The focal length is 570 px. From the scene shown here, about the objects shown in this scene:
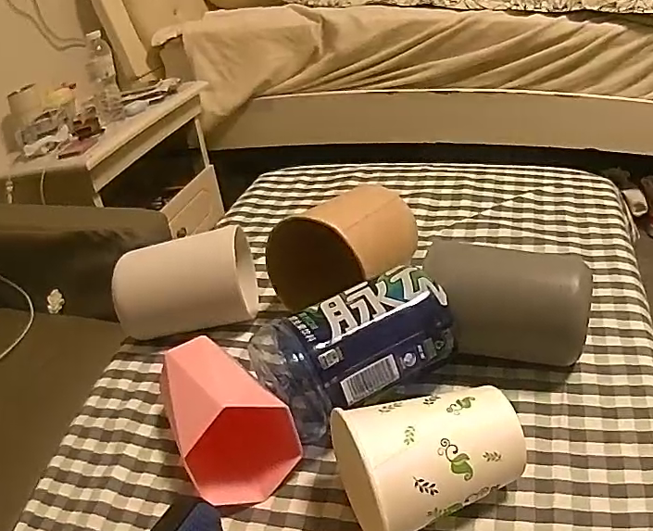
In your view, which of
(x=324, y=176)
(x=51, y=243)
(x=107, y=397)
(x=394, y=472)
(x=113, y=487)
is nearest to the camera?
(x=394, y=472)

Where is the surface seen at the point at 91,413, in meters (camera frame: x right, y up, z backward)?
(-0.175, -0.099, -0.381)

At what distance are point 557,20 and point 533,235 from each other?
91.5cm

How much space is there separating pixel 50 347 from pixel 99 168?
0.405 meters

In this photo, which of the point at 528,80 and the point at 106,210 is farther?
the point at 528,80

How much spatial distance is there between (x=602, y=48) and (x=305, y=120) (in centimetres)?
73.8

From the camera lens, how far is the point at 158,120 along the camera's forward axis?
1.249 metres

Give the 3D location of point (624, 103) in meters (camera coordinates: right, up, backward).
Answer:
(0.655, 0.392, -1.142)

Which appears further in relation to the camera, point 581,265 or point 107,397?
point 107,397

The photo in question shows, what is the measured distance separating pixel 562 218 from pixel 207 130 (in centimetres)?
118.0

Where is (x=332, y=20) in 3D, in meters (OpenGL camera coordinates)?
(-0.012, 0.608, -1.338)

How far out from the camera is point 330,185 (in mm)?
612

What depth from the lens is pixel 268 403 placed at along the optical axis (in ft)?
0.928

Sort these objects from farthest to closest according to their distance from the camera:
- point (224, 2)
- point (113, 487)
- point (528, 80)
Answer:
1. point (224, 2)
2. point (528, 80)
3. point (113, 487)

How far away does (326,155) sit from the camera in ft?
5.366

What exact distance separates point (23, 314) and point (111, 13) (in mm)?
885

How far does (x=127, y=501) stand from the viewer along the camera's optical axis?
31.0 centimetres

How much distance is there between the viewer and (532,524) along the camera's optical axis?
0.823 feet

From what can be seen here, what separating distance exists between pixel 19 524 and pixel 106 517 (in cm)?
7.0

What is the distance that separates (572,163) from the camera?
1.400m

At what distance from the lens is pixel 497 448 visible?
24.6cm

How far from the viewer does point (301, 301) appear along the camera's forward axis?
427mm

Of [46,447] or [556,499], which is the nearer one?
[556,499]
